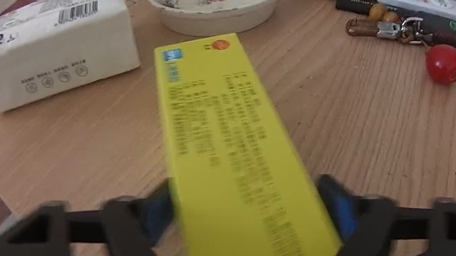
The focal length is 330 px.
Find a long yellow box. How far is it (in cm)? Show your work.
Position in the image: (223, 133)
Edge pixels: (170, 181), (295, 149)
Span in the image = √((295 − 170)² + (181 − 149)²) = 129 px
Physical span ≈ 5.1 cm
Depth = focal length × physical span / span in the image = 330 × 5.1 / 129 = 13.0 cm
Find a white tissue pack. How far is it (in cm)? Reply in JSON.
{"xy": [56, 44], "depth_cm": 19.6}
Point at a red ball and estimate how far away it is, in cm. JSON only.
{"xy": [444, 64], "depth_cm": 20.5}
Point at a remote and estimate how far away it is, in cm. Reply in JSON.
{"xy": [439, 5], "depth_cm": 28.0}
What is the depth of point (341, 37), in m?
0.27
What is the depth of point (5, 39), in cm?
18.5
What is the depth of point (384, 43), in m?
0.26
